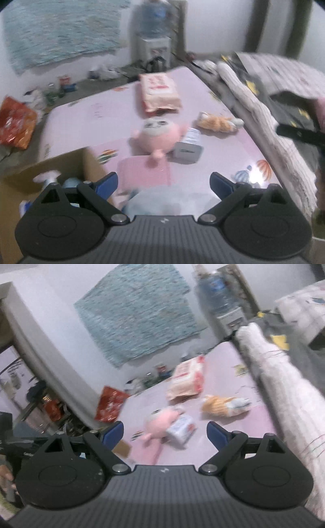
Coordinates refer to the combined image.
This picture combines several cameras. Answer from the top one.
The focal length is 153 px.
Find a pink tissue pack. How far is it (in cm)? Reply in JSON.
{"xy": [160, 92], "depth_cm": 44.1}
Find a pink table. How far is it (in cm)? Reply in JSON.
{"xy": [85, 120], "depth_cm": 44.5}
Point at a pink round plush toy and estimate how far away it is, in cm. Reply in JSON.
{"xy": [156, 136], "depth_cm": 32.2}
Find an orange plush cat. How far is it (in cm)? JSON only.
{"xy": [219, 122], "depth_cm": 38.4}
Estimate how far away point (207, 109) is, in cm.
47.1
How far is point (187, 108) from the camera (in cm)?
47.2
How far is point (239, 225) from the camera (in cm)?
5.0
